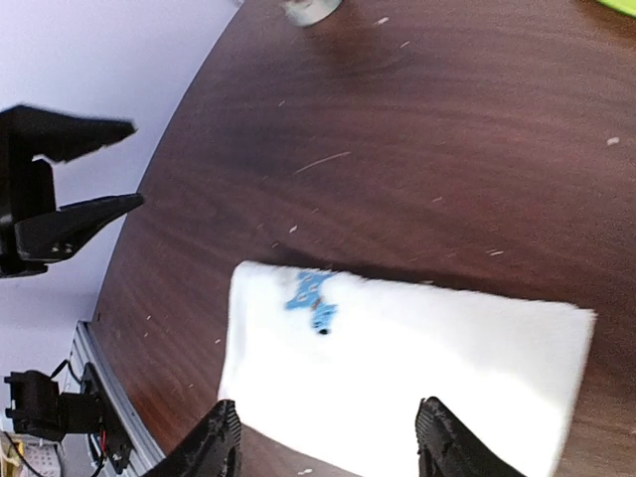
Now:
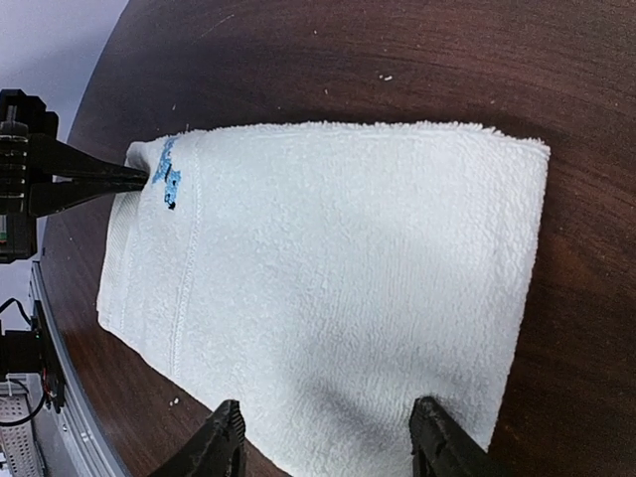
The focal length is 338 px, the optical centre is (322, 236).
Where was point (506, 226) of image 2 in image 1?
[569, 356]
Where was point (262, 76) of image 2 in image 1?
[393, 227]
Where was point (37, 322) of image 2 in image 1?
[91, 384]
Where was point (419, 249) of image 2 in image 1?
[522, 370]
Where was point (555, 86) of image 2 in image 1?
[599, 266]
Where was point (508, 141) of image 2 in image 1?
[573, 309]
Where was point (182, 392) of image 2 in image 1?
[315, 466]
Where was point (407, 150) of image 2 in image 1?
[518, 313]
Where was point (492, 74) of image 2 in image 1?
[564, 256]
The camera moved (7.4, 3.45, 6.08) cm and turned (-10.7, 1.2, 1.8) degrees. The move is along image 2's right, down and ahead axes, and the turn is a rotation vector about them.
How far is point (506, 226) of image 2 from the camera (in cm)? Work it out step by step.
In image 1: (569, 356)
Lens distortion: too large to triangulate
Estimated depth ≈ 8.3 cm
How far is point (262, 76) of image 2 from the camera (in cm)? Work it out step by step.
In image 1: (393, 227)
Lens distortion: too large to triangulate
Estimated depth ≈ 16.1 cm
